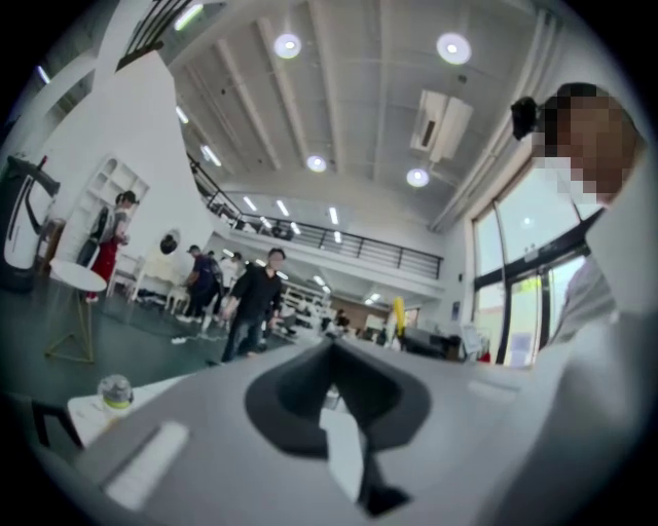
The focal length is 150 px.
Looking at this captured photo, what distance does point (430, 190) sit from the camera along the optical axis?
4.344 m

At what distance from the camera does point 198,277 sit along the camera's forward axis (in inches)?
91.17

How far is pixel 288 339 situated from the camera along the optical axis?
406.0 cm

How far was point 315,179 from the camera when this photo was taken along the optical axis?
18.118 feet

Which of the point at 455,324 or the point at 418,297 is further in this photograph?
the point at 418,297

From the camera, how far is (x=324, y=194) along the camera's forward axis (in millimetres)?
5273

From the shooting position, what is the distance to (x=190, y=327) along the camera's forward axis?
77.74 inches

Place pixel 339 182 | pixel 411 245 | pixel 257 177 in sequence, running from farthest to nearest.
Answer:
pixel 257 177 > pixel 339 182 > pixel 411 245

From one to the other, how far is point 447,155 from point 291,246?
4.653 meters

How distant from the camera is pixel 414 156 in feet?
11.984

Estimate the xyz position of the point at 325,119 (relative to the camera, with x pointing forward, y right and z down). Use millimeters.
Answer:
(3678, -110, -4359)

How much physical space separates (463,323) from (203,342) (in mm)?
4627

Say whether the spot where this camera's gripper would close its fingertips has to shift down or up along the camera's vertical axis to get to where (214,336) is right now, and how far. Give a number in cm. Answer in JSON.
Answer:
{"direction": "down", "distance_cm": 119.9}

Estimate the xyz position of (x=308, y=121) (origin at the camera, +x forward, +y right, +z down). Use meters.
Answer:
(3.860, -0.635, -4.496)

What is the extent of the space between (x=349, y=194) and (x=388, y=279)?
10.534ft

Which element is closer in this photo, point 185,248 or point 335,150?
point 185,248

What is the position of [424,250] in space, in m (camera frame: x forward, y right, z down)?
(4.220, 2.852, -0.404)

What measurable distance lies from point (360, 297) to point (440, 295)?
381.0 cm

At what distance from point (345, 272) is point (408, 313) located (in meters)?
3.810

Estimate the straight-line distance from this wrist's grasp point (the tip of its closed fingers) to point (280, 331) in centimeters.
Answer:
476.3

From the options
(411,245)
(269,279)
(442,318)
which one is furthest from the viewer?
(411,245)

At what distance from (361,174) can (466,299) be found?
16.671 feet

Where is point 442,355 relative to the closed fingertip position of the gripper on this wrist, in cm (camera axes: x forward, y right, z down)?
(11.3, 20.2, 11.8)

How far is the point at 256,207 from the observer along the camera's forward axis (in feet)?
26.523

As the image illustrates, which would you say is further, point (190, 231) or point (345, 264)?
point (345, 264)

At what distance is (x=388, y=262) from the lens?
4.281m

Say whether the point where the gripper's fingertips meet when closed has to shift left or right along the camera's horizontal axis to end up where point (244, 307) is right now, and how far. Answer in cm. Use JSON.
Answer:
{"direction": "left", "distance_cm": 94.6}
